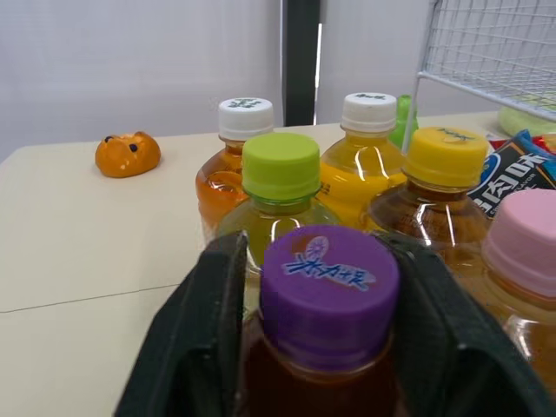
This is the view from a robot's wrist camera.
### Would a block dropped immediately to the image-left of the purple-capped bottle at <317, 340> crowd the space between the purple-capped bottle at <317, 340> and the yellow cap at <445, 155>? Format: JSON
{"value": "no"}

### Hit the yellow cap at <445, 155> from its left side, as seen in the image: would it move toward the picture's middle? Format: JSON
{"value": "no"}

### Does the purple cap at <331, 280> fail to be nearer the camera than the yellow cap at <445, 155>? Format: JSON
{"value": "no"}

